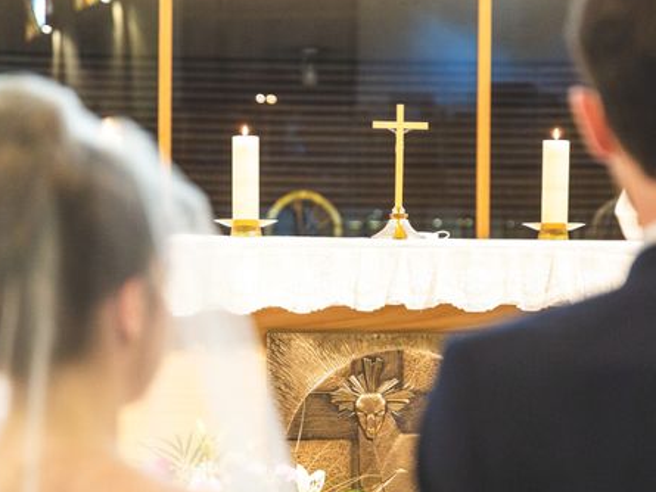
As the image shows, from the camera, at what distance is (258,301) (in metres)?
5.16

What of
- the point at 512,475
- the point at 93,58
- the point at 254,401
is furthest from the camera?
the point at 93,58

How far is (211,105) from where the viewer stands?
325 inches

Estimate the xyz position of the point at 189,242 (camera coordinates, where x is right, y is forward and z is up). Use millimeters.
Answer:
(-156, 1814, 4)

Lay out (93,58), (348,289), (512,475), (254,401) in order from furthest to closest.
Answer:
(93,58)
(348,289)
(254,401)
(512,475)

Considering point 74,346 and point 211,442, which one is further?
point 211,442

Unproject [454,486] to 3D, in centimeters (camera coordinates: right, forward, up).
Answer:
(12, 145, -22)

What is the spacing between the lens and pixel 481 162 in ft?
26.7

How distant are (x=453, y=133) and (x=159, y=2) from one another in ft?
5.37

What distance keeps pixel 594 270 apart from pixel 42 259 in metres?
3.84

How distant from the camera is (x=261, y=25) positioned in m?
8.32

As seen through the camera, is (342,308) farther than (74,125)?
Yes

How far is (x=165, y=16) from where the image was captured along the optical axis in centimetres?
822

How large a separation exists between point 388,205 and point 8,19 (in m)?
2.14

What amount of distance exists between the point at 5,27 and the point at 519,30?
2615 millimetres

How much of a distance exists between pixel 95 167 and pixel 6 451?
291 millimetres

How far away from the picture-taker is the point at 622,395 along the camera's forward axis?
1.40 metres

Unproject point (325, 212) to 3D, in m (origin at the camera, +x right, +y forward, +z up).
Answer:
(-0.01, 8.20, 0.17)

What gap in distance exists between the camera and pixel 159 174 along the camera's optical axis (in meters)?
1.70

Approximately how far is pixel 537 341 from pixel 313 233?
6.76 metres

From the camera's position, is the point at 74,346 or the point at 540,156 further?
the point at 540,156

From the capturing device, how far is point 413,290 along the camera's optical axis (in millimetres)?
5203

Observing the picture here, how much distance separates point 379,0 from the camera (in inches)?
324
